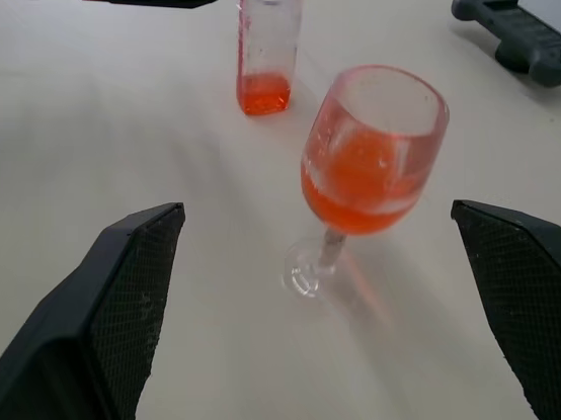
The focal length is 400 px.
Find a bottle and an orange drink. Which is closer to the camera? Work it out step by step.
Bottle: at (267, 36), depth ~ 37.0 cm
Orange drink: at (357, 199), depth ~ 21.0 cm
Comparison: 21.0 < 37.0
Closer: orange drink
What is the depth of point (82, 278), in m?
0.07
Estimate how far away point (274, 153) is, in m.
0.41
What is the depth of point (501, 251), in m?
0.08
